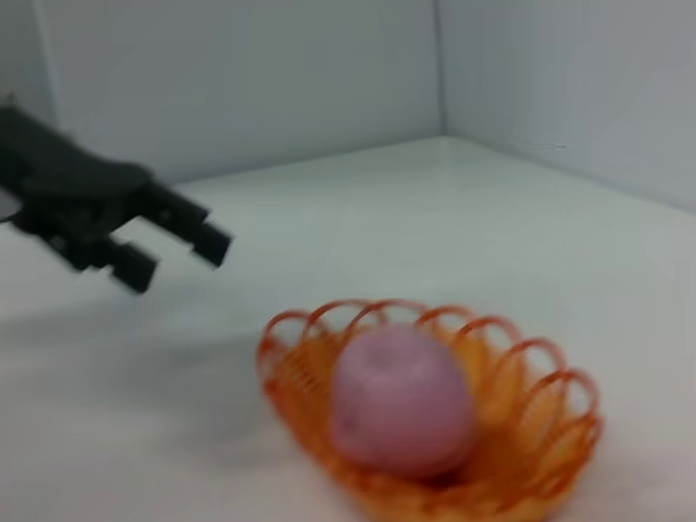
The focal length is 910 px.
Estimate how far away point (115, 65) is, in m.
0.86
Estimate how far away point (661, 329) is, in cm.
50.9
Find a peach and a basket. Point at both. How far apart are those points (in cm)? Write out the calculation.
Peach: pixel (401, 401), depth ≈ 35.5 cm
Basket: pixel (530, 466), depth ≈ 37.0 cm
Gap in the image plane ≈ 6.0 cm
Depth gap = 37.0 - 35.5 = 1.5 cm
Straight-line distance = sqrt(gap in the image plane^2 + depth gap^2) = sqrt(6.0^2 + 1.5^2) = 6.2 cm
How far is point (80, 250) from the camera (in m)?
0.48
